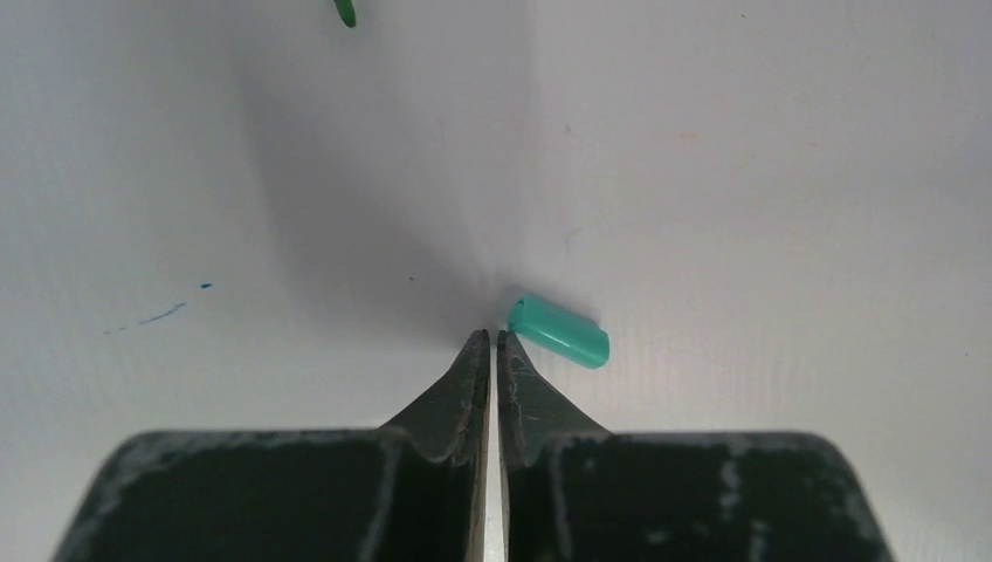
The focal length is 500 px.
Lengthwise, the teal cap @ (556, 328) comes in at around 3 cm.
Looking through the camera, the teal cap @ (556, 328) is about 15 cm away.
